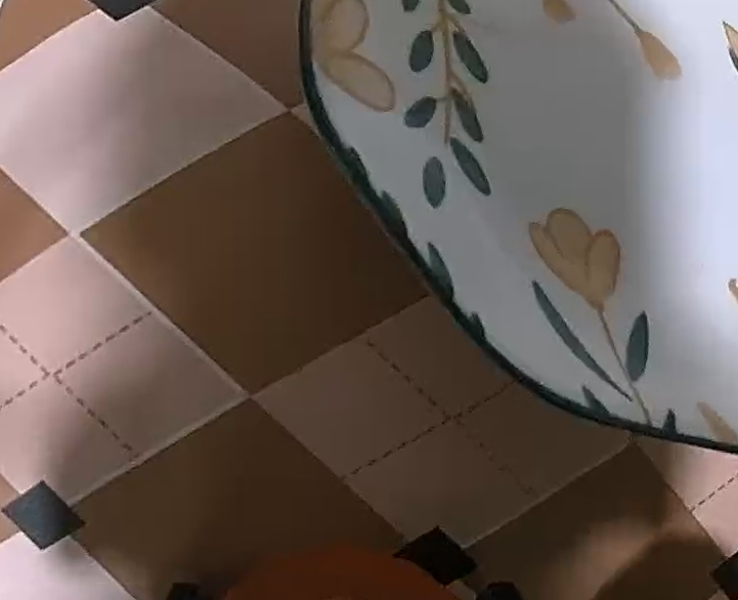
[INFO] the spot at 531,129 depth from viewpoint: 12.7 cm
[INFO] the spot at 231,392 distance from viewpoint: 12.2 cm
[INFO] depth of the spot at 647,204: 12.9 cm
[INFO] the spot at 354,158 range from camera: 9.9 cm
[INFO] viewer distance to the spot at 298,290: 12.6 cm
[INFO] the spot at 519,53 depth value: 12.9 cm
[INFO] distance from camera to the spot at 232,239: 12.6 cm
